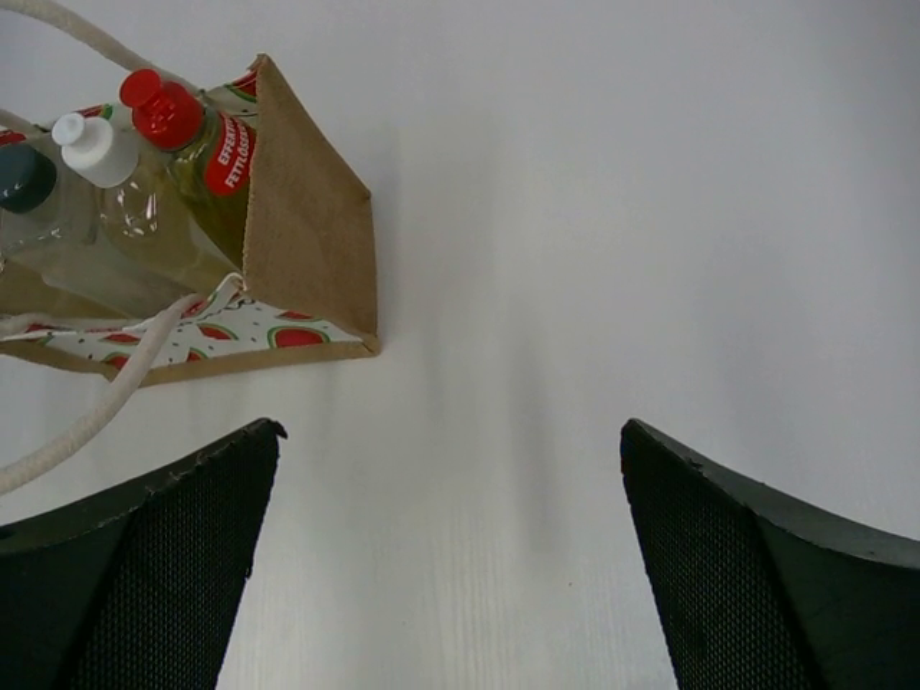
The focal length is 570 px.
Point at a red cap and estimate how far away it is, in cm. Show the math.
Location: (167, 115)
Endpoints: (138, 129), (182, 85)
Span in the image = √((182 − 138)² + (129 − 85)²) = 62 px
True span ≈ 2.8 cm
Distance = focal length × true span ÷ span in the image = 570 × 2.8 ÷ 62 = 25.7 cm
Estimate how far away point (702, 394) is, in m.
0.36
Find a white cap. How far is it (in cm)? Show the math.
Location: (104, 154)
Endpoints: (78, 171), (110, 124)
Span in the image = √((110 − 78)² + (171 − 124)²) = 57 px
True span ≈ 2.9 cm
Distance = focal length × true span ÷ span in the image = 570 × 2.9 ÷ 57 = 29.0 cm
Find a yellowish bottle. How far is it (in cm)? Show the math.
Location: (209, 144)
Endpoints: (172, 179), (251, 128)
Span in the image = √((251 − 172)² + (179 − 128)²) = 94 px
True span ≈ 4.8 cm
Distance = focal length × true span ÷ span in the image = 570 × 4.8 ÷ 94 = 29.1 cm
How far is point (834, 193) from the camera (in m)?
0.39
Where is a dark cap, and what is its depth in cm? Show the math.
Location: (26, 171)
Endpoints: (28, 145), (28, 210)
Span in the image = 210 − 145 = 65 px
True span ≈ 3.4 cm
Distance = focal length × true span ÷ span in the image = 570 × 3.4 ÷ 65 = 29.8 cm
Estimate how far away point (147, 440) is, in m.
0.43
